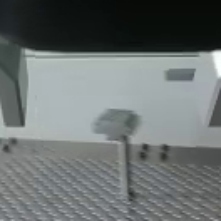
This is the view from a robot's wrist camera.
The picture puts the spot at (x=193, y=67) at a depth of 118 cm.
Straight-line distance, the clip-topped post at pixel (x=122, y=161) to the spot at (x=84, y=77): 65 cm.
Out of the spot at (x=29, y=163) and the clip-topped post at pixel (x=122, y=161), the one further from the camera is the spot at (x=29, y=163).
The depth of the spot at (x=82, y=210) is 60 cm.
